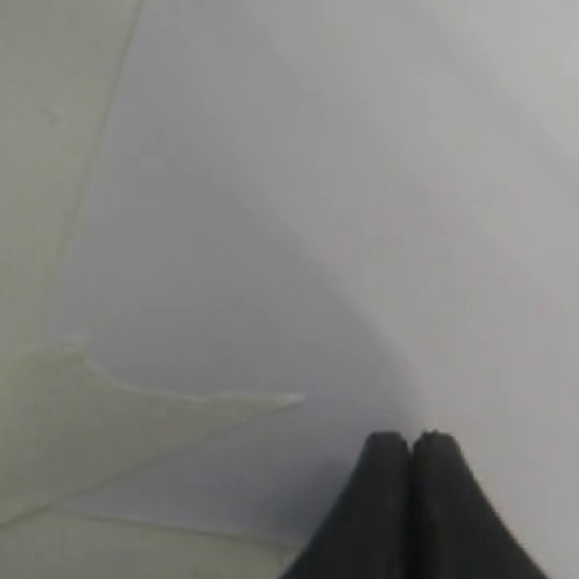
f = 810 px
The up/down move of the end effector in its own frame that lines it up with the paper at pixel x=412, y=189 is 3.7 cm up.
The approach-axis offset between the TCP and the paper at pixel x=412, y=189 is 3.4 cm.
